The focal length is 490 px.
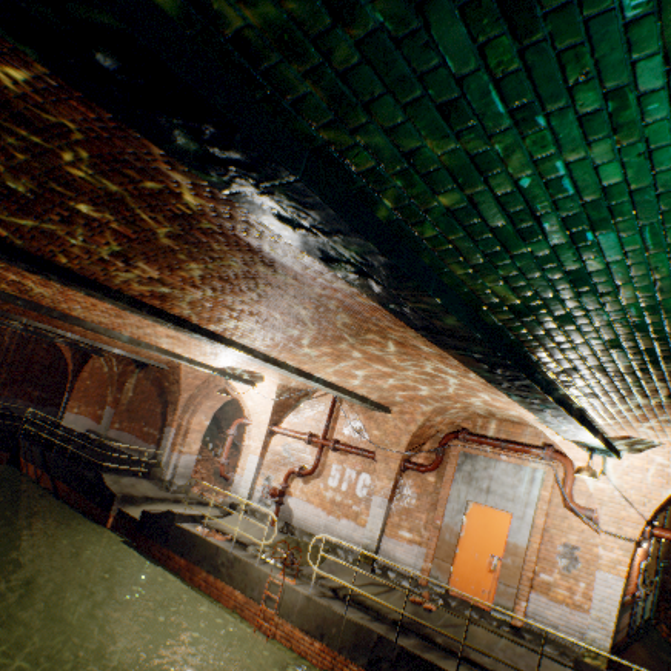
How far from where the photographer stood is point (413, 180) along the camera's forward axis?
7.93 ft

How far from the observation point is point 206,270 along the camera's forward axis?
5.84m

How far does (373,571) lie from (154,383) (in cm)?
1306

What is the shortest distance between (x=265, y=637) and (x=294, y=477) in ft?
15.5

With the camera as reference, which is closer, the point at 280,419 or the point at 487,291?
the point at 487,291

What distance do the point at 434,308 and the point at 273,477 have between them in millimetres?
12613

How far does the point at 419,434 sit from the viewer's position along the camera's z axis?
38.4 feet

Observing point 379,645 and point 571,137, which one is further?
point 379,645

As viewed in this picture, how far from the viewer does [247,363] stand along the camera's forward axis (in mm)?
13226

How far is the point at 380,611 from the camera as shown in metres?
9.75

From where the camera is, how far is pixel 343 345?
7.75m

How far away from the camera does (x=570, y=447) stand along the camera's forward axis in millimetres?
8912

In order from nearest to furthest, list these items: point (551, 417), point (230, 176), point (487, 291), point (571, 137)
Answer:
point (571, 137) → point (230, 176) → point (487, 291) → point (551, 417)

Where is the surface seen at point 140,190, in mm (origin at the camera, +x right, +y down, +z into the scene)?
(-1541, -1130, 4171)

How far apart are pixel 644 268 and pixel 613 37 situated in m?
1.62

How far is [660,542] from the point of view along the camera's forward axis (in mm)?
13403

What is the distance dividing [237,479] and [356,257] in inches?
555

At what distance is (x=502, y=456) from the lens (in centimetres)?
1059

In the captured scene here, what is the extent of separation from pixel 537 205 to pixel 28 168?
13.5 ft

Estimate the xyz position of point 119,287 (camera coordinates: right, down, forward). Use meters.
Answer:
(-2.80, -0.59, 6.67)

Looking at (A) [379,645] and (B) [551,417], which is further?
(A) [379,645]

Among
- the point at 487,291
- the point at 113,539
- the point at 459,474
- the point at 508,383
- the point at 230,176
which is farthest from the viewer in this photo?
the point at 113,539

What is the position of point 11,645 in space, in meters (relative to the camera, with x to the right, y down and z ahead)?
(-9.59, 9.21, 14.07)
